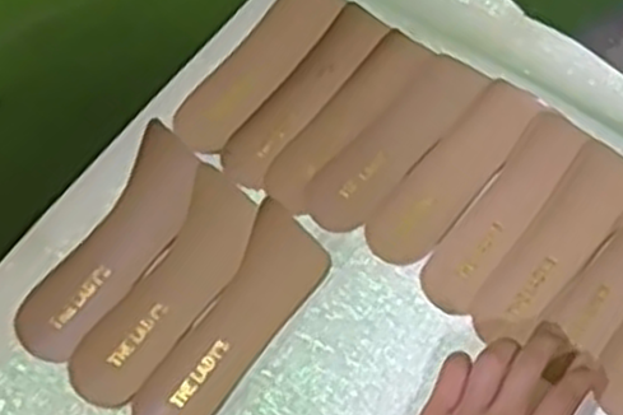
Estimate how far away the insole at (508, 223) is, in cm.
61.7
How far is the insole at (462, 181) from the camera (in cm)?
63.2
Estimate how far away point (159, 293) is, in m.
0.58
